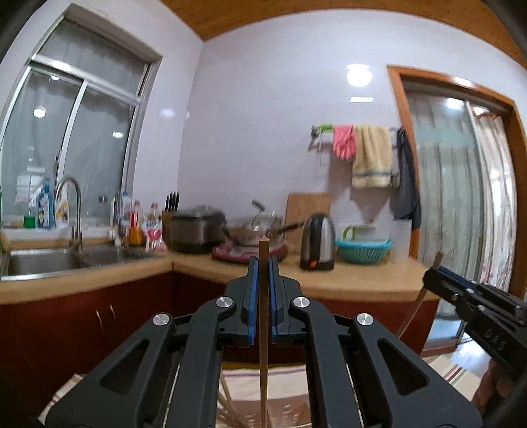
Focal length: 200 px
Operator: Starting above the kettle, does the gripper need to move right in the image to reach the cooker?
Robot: No.
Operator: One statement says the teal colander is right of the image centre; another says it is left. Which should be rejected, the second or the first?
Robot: The second.
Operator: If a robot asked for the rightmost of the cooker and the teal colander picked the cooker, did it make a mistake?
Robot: Yes.
